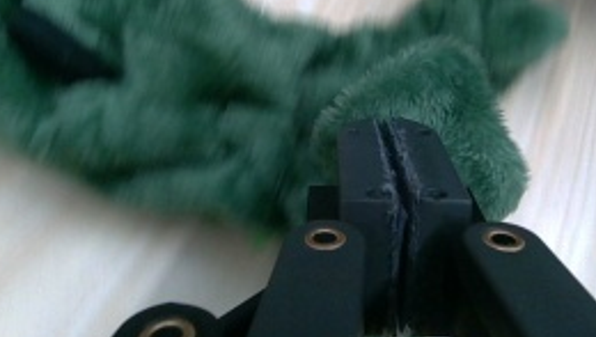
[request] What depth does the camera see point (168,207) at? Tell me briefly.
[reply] Point (168,207) sits 19 centimetres from the camera.
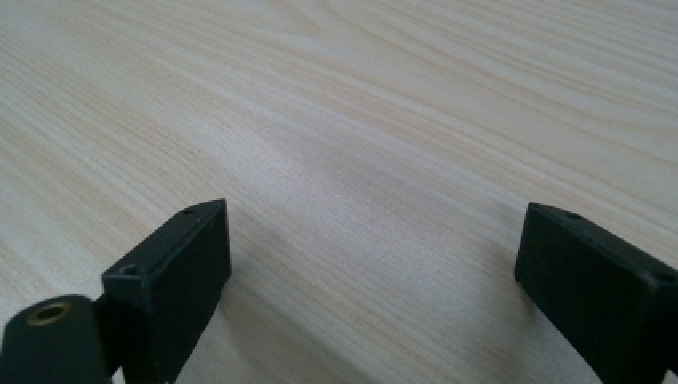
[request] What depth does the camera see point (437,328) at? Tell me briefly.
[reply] Point (437,328) sits 9 centimetres from the camera.
